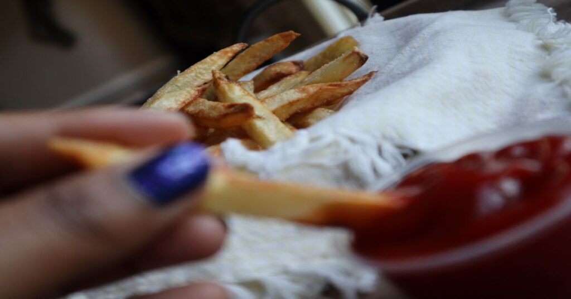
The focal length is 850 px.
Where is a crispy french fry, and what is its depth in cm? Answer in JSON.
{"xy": [254, 192], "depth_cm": 17.6}
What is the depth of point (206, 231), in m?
0.215
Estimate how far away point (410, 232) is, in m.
0.196
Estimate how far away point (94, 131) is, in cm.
20.0
